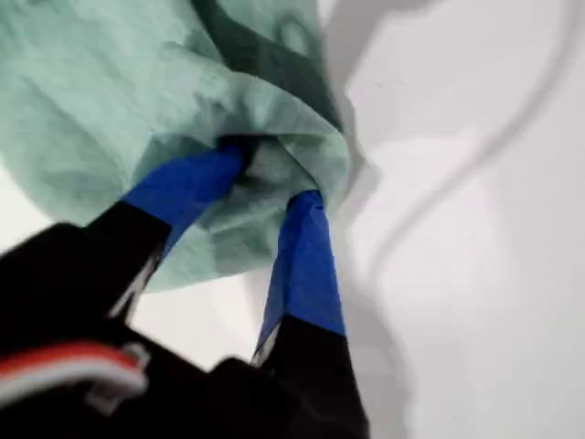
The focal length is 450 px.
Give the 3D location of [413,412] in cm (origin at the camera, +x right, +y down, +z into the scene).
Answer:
(6.9, 10.7, 25.2)

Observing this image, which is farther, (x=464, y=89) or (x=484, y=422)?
(x=484, y=422)

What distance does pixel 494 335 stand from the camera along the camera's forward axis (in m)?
0.221

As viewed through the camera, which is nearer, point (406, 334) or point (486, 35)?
point (486, 35)

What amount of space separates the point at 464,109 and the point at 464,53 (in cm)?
2.1

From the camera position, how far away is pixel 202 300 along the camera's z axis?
262mm

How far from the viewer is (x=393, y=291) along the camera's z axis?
8.72 inches

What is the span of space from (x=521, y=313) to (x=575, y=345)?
0.028 m

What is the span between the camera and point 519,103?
0.174 metres

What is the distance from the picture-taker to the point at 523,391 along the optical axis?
0.228m

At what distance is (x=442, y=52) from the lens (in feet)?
0.569

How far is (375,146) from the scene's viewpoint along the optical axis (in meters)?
0.196

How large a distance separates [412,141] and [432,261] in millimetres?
59

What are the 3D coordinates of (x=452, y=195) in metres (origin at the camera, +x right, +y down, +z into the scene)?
(0.071, -0.011, 0.196)

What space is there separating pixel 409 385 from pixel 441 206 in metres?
0.105

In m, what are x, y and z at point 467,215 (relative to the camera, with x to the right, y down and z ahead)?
(0.078, -0.002, 0.199)

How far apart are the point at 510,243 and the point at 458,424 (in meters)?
0.117

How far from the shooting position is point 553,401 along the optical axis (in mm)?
224

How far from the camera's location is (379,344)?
0.236 metres
